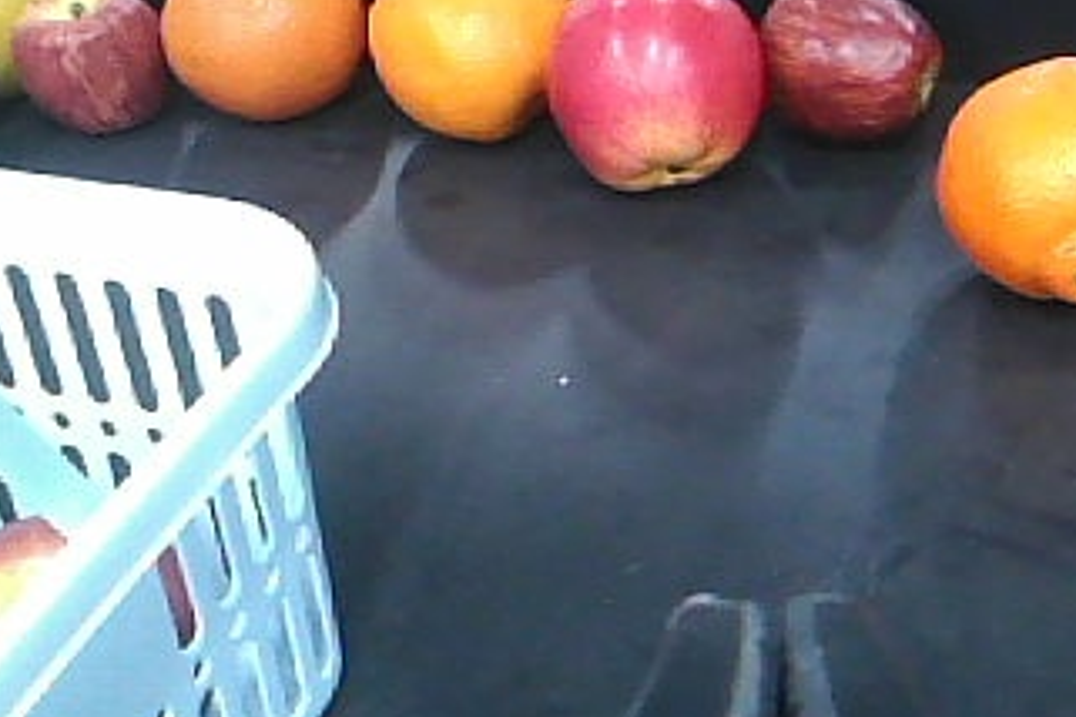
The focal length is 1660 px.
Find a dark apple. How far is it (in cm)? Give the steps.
Pixel: (856, 58)
Edge pixels: (765, 56), (940, 56)
Apparent size = 940 - 765 = 175 px
True size ~ 7.6 cm
Distance = focal length * true size / apparent size = 1660 * 7.6 / 175 = 72.1 cm
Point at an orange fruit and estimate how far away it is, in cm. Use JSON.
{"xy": [1064, 159], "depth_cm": 59.5}
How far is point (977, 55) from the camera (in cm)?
78.1
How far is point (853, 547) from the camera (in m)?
0.543
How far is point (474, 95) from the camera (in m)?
0.730
